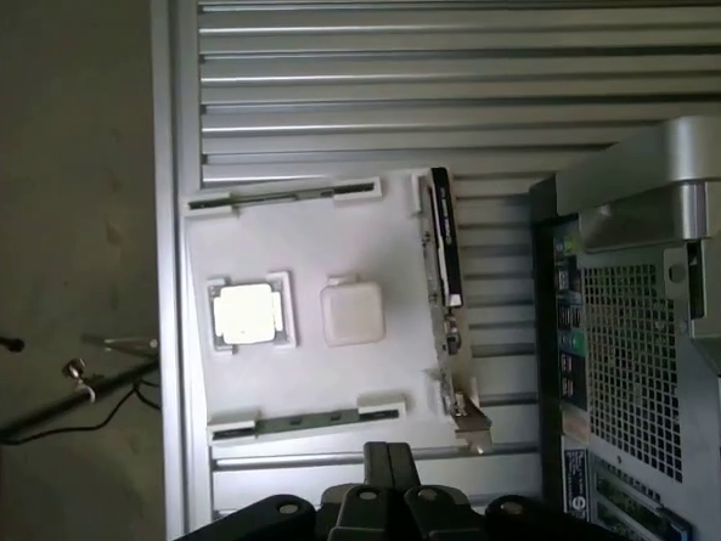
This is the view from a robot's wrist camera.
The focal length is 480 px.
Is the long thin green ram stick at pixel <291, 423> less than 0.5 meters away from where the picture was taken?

yep

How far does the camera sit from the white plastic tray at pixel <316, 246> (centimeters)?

~36.4 centimeters

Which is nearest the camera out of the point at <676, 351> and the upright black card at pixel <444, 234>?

the point at <676, 351>

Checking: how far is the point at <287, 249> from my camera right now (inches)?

~14.3 inches

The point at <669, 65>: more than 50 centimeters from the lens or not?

nope

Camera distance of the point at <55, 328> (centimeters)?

~119.3 centimeters

